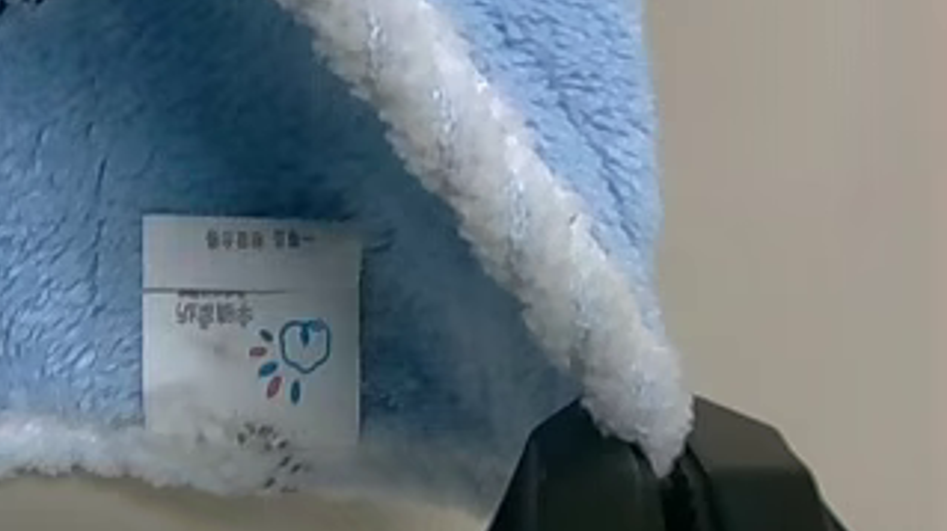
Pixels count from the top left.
Can you estimate how wide the small white label actually is? Tell me briefly. Answer: I'd estimate 2.0 cm.
How far away from the viewer does the small white label sit? Tell me briefly. Answer: Maybe 11.4 cm.
